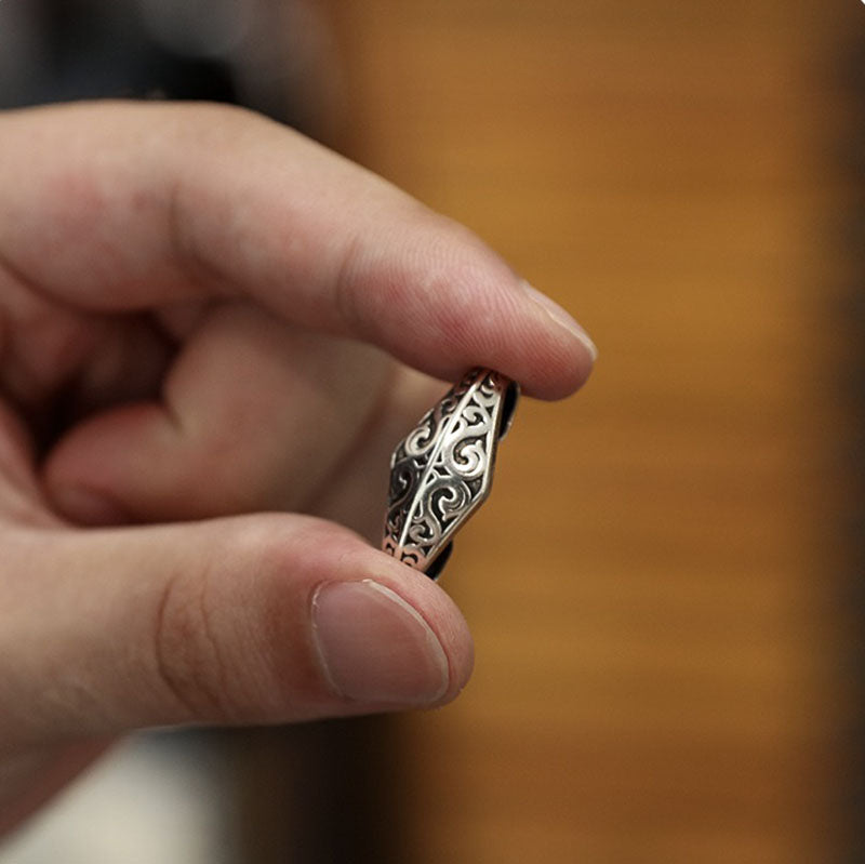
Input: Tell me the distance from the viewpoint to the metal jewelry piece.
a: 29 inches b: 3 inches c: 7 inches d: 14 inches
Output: c
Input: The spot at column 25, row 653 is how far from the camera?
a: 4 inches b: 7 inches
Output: b
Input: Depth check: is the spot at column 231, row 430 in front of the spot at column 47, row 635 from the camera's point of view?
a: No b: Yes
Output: a
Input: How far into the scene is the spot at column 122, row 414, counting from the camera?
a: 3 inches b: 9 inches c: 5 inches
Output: b
